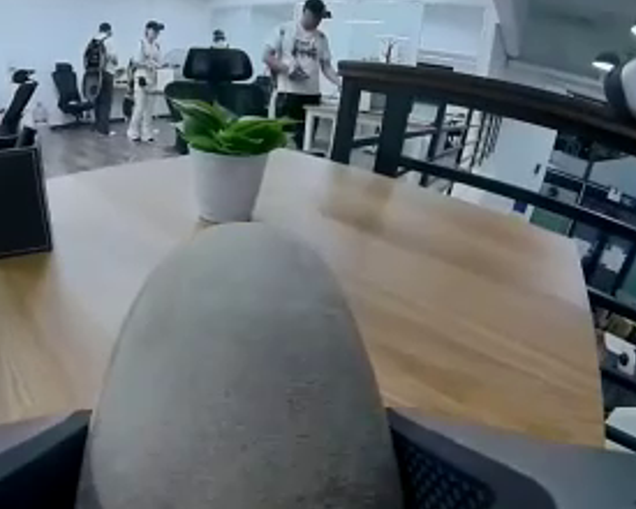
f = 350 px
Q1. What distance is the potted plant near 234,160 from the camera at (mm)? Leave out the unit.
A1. 393

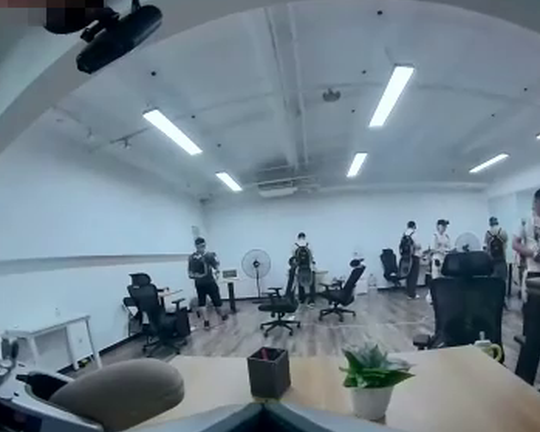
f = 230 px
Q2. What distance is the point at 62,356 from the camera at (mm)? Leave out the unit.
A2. 1865

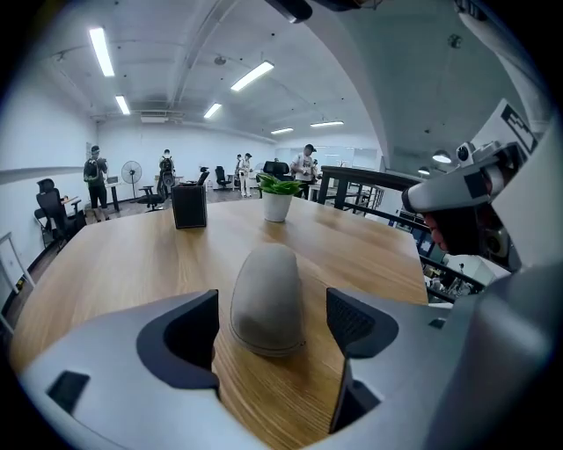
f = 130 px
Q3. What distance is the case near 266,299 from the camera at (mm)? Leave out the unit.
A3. 113

